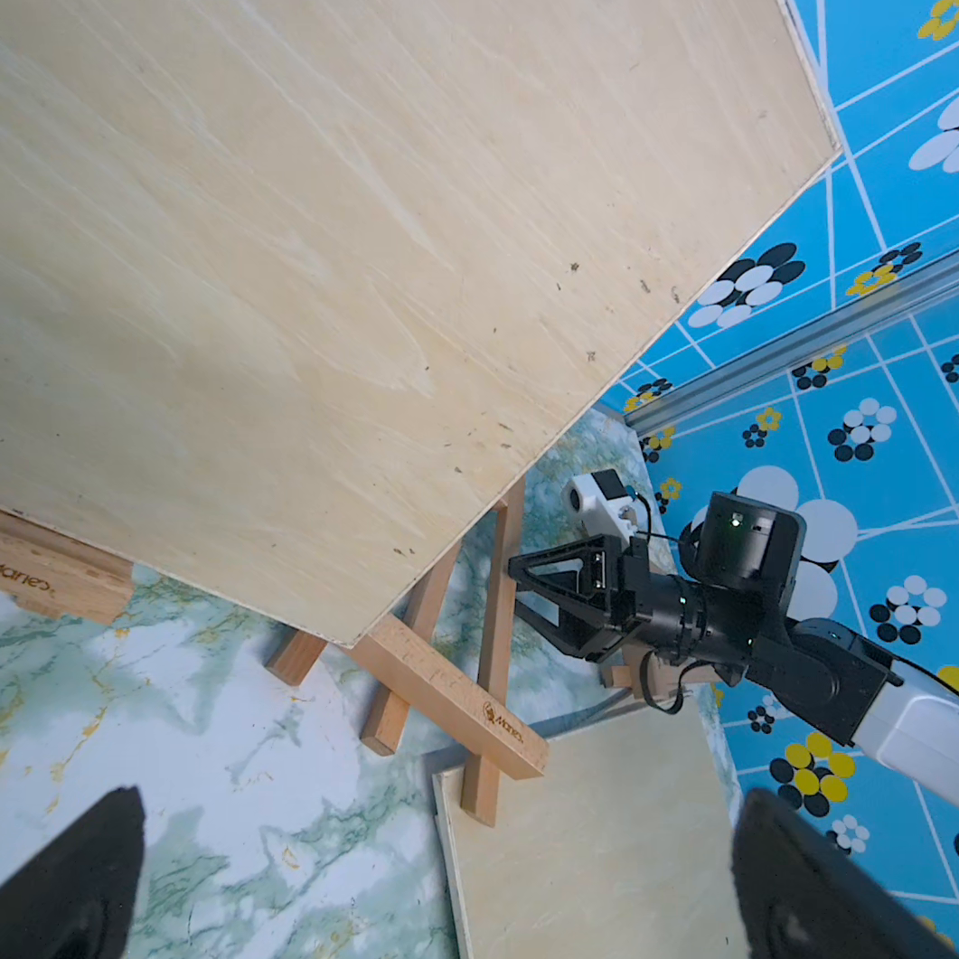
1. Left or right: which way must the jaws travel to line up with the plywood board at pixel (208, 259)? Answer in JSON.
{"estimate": "left"}
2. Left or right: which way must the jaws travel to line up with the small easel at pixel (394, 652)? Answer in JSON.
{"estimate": "left"}
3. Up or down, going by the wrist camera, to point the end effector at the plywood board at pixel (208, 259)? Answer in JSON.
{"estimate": "up"}
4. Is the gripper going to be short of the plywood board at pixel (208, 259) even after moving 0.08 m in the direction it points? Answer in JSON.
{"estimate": true}
